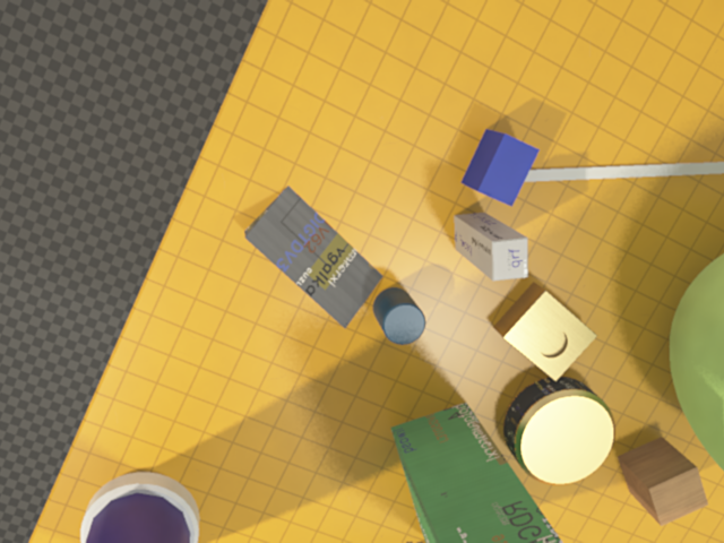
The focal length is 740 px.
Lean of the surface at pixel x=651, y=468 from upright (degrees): 0
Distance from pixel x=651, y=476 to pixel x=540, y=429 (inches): 4
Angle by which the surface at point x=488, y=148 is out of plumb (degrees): 0
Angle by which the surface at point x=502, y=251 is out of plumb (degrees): 90
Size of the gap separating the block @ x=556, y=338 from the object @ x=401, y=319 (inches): 3
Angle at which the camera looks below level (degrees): 72
